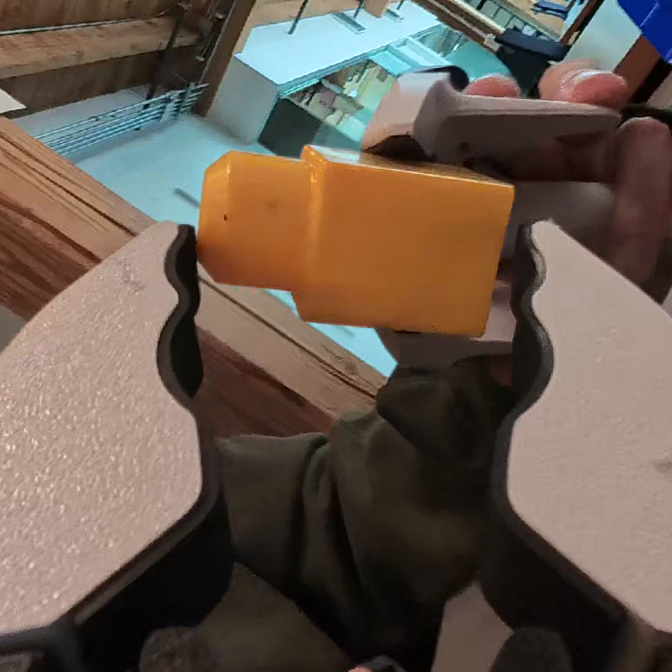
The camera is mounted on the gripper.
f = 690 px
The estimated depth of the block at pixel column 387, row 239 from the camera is 0.127 m.
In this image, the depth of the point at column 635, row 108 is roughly 0.250 m.
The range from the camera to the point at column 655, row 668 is 0.065 m.
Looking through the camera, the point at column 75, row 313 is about 0.101 m away.
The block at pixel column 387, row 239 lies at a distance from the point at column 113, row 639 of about 0.080 m.
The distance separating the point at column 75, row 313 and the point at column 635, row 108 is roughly 0.227 m.
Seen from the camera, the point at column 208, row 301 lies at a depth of 1.009 m.
